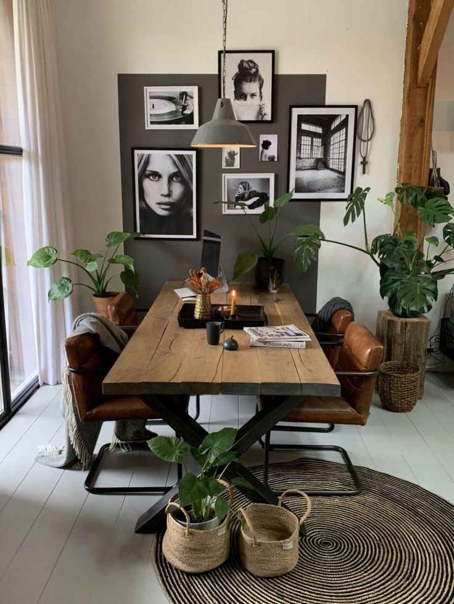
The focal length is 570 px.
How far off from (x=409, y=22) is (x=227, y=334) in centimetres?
273

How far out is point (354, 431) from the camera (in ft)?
11.8

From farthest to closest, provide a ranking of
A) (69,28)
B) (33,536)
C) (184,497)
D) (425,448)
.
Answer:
(69,28)
(425,448)
(33,536)
(184,497)

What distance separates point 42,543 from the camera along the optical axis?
8.06 ft

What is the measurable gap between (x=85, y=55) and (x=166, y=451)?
3.20 metres

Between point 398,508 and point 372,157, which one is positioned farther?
point 372,157

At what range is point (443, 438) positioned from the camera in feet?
11.5

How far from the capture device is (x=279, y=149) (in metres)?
4.28

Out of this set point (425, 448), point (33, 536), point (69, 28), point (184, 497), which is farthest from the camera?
point (69, 28)

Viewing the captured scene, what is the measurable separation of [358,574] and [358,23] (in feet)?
11.8

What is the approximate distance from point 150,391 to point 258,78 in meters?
2.78

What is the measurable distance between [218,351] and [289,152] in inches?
85.5

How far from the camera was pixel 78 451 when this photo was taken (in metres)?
2.94

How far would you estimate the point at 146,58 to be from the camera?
13.7ft

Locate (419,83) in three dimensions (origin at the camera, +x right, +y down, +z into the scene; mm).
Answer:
(1351, -1537, 3998)

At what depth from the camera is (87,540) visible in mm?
2484

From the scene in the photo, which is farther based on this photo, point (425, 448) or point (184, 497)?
point (425, 448)

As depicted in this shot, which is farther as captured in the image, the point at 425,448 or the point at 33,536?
the point at 425,448

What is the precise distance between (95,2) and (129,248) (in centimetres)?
178

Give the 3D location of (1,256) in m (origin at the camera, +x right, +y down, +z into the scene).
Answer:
(-1.44, -0.29, 3.63)

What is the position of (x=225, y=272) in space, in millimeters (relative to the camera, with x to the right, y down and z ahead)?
(-12, -233, 4523)

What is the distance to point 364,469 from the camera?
313cm

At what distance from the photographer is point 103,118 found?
4.27 m
